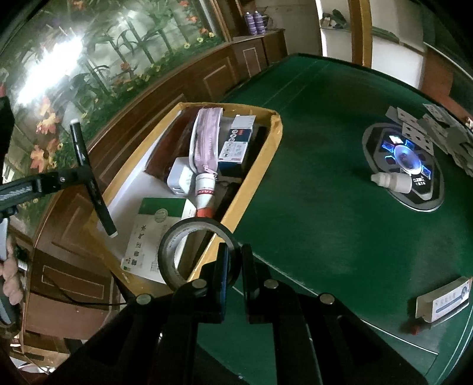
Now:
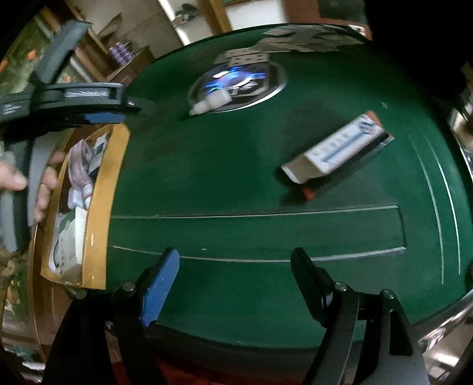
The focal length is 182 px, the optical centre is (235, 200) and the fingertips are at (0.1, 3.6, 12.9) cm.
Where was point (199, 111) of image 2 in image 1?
[382, 183]
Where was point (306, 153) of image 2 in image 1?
[434, 299]
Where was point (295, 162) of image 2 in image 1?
[423, 299]
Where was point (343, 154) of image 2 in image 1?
[445, 310]
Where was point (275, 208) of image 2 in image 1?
[393, 331]
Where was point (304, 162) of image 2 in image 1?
[428, 305]
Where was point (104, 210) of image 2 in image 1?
[231, 228]
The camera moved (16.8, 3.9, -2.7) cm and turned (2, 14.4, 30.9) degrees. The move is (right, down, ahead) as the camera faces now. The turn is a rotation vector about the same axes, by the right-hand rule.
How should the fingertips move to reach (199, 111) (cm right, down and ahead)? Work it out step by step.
Match in image 1: (382, 183)
Lens distortion: too large to triangulate
Estimated depth ~ 26.1 cm
Right of the camera ~ -5.6 cm
Down from the camera ~ -14.1 cm
Offset = (right, down, depth) - fingertips = (-5.6, -14.1, 26.1) - (0.1, 3.6, 12.9) = (-5.7, -17.7, 13.2) cm
Would the fingertips close on that exact spot? no
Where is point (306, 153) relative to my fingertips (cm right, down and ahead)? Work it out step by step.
Match in image 1: (434, 299)
Lens distortion: too large to triangulate
Estimated depth ~ 19.3 cm
Right of the camera ~ 8.2 cm
Down from the camera ~ -5.4 cm
Offset = (right, down, depth) - fingertips = (8.2, -5.4, 19.3) - (0.1, 3.6, 12.9) = (8.1, -9.0, 6.4) cm
Would the fingertips close on that exact spot? no
